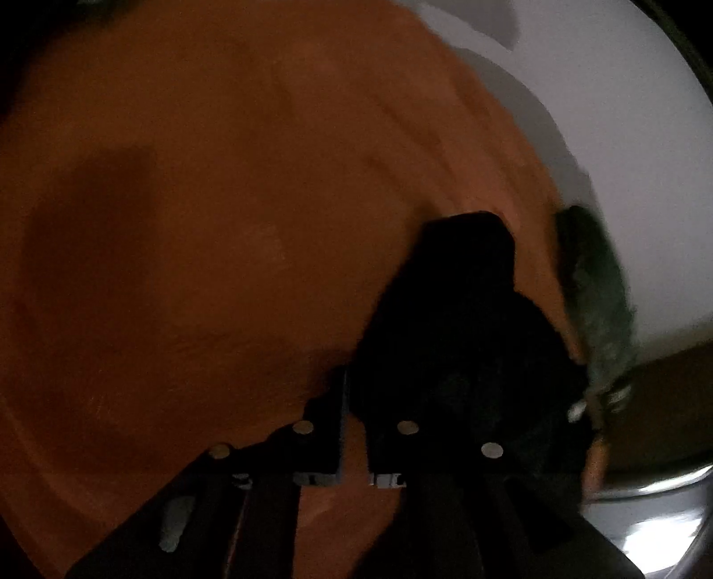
Do you think the surface at column 213, row 208 or the surface at column 162, row 450 is closer to the camera?
surface at column 162, row 450
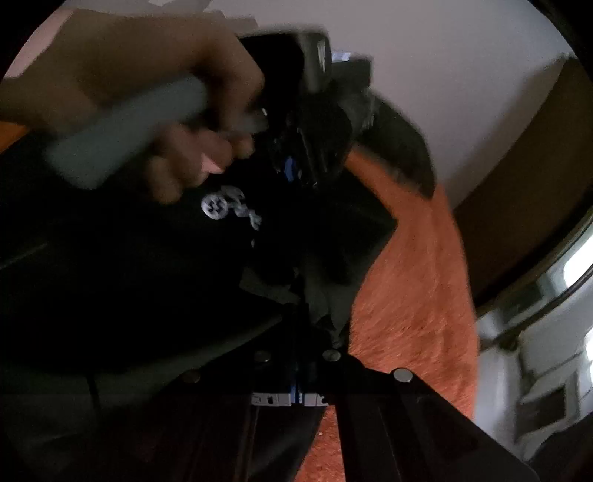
Do you think the surface at column 416, row 185 or the surface at column 399, row 95 is closer to the camera?
surface at column 416, row 185
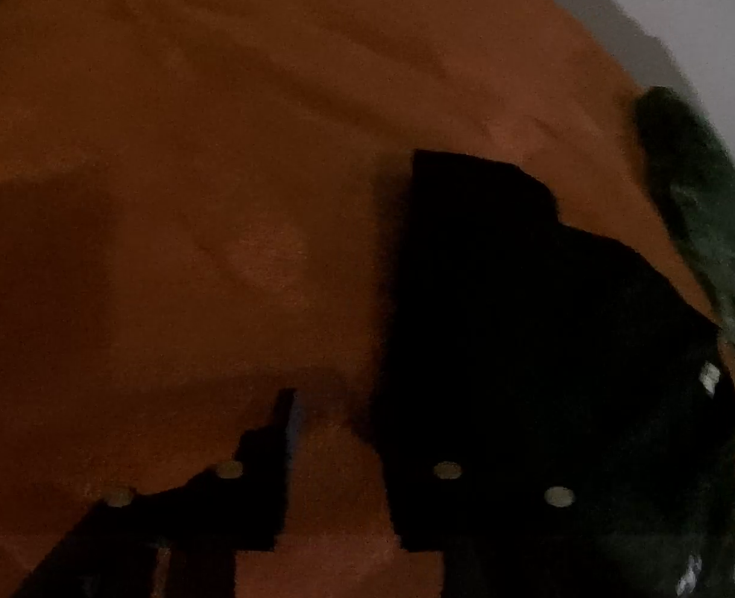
Do you think the surface at column 129, row 331 or the surface at column 332, row 63 is closer to the camera?
surface at column 129, row 331
